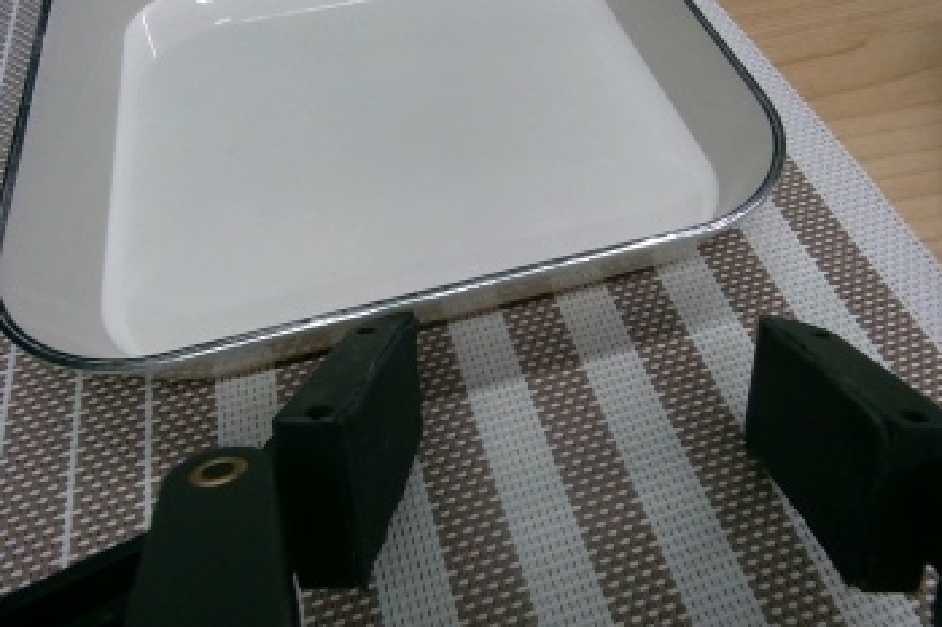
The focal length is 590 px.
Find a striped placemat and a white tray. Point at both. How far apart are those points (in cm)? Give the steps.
Striped placemat: at (596, 526), depth ≈ 9.8 cm
White tray: at (308, 165), depth ≈ 13.9 cm
Offset across the image ≈ 9.7 cm
Depth offset = 13.9 - 9.8 = 4.1 cm
Distance = sqrt(offset across the image^2 + depth offset^2) = sqrt(9.7^2 + 4.1^2) = 10.5 cm
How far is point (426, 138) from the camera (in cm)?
14.2
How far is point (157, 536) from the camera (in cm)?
4.7
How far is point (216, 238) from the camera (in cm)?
13.0
